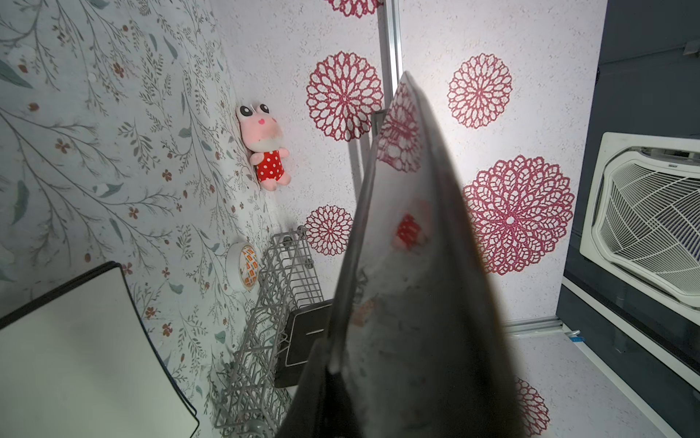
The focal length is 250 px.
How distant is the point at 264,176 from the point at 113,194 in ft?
1.283

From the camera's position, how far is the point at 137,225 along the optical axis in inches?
11.75

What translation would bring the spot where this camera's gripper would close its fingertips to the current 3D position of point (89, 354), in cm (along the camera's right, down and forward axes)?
(-21.0, 5.7, 10.5)

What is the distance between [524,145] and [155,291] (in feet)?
2.943

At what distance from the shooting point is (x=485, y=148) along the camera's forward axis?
2.331 ft

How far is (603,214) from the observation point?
1857mm

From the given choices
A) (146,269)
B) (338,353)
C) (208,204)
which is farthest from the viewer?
(208,204)

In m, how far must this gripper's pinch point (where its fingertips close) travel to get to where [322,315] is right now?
0.619

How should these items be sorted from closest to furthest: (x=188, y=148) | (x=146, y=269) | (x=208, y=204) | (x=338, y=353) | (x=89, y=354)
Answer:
1. (x=338, y=353)
2. (x=89, y=354)
3. (x=146, y=269)
4. (x=188, y=148)
5. (x=208, y=204)

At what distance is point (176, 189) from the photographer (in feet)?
1.221

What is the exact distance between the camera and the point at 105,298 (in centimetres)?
21.7

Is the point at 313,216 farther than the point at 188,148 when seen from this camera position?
Yes

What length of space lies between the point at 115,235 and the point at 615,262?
2.867 m

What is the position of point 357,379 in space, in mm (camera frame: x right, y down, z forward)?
(3, 45, 71)

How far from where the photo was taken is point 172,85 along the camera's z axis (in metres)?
0.396

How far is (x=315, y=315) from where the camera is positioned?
0.682 m

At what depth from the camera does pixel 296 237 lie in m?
0.794

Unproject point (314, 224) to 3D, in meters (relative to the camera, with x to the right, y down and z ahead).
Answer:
(-0.108, 0.035, 0.800)

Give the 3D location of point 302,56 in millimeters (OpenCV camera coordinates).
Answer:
(-115, -379, 636)

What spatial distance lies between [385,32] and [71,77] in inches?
23.57

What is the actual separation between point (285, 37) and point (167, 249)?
0.551m

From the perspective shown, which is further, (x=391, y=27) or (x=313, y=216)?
(x=313, y=216)

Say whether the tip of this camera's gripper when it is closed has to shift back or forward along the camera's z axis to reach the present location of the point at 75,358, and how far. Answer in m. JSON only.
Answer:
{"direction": "forward", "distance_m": 0.096}

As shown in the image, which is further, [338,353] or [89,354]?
[89,354]

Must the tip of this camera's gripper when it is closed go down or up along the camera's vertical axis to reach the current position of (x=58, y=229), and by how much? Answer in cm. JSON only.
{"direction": "up", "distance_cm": 3.7}

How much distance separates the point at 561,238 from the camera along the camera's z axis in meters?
0.806

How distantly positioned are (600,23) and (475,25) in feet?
1.011
